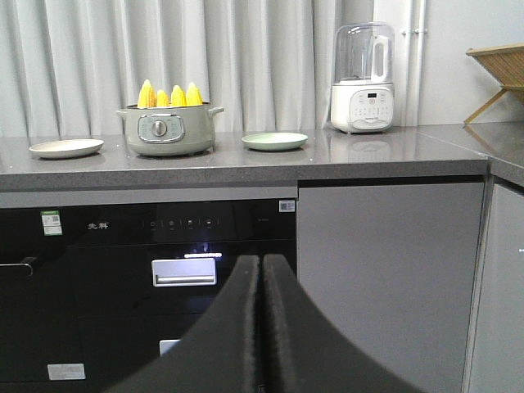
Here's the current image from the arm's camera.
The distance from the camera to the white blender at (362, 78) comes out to 1.4 m.
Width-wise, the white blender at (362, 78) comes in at 0.2 m.
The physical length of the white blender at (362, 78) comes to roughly 0.4 m.
